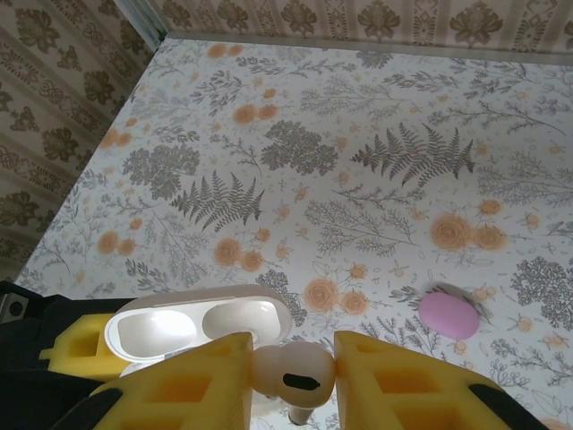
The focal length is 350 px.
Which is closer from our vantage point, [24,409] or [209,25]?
[24,409]

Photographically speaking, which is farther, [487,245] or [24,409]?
[487,245]

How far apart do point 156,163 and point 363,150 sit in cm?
34.9

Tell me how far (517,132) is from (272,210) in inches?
13.19

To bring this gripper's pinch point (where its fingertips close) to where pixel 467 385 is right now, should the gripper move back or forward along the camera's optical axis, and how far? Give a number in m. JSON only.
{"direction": "back", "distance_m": 0.031}

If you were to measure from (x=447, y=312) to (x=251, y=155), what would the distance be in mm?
350

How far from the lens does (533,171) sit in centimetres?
41.7

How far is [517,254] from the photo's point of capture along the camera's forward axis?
388mm

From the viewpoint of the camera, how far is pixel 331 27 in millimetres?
602

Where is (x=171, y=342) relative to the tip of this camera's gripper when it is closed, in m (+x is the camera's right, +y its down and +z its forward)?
(-0.040, 0.007, 0.021)

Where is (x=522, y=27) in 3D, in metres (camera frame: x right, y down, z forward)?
(0.322, -0.258, 0.477)

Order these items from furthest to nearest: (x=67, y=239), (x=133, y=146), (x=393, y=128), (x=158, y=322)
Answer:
(x=133, y=146) → (x=67, y=239) → (x=393, y=128) → (x=158, y=322)

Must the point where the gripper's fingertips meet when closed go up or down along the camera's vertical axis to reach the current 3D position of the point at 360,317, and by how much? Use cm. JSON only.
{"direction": "down", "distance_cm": 8.5}

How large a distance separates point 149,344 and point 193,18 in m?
0.765

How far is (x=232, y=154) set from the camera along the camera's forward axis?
1.835 feet

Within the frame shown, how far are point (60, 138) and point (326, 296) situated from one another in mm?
596

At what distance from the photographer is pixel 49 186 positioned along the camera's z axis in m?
0.672

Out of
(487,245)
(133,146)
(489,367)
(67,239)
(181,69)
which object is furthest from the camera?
(181,69)

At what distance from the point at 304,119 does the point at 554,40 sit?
1.180 feet

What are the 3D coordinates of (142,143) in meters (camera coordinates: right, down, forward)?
(-0.264, -0.128, 0.629)

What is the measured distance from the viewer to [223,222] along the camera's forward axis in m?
0.514

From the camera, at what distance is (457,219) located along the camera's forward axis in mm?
421

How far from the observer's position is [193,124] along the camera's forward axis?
0.611 m

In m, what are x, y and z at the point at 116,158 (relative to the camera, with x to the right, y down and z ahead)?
(-0.314, -0.103, 0.634)

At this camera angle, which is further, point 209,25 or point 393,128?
point 209,25

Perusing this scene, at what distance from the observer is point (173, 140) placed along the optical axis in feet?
2.002

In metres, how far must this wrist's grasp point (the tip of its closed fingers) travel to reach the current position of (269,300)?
0.021
